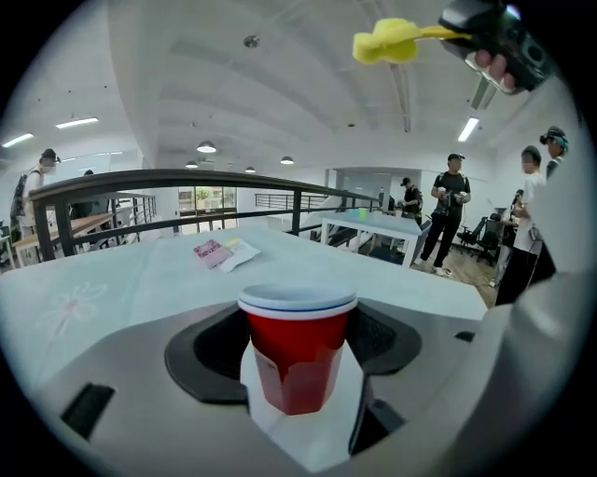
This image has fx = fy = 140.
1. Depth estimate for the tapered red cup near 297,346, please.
~6 cm.
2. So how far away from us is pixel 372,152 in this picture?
~411 cm.
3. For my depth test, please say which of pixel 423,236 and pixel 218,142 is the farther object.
Pixel 218,142.
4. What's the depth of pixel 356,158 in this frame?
~450 cm.
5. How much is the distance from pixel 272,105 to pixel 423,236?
~462 cm.
